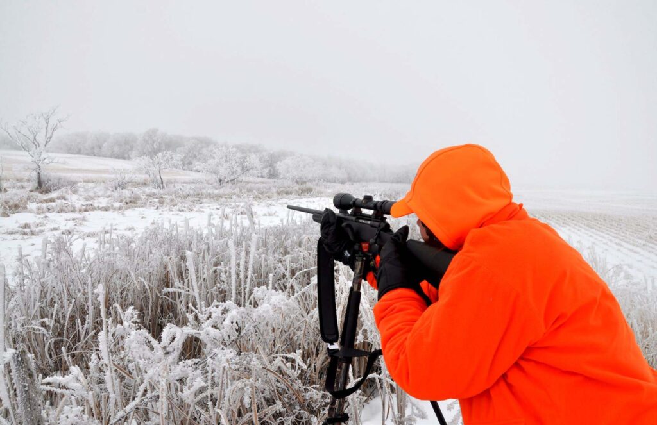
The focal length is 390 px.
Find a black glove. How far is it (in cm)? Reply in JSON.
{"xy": [398, 266], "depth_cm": 91.0}
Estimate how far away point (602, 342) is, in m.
0.704
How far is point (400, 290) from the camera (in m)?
0.888
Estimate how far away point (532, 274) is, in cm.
70.0
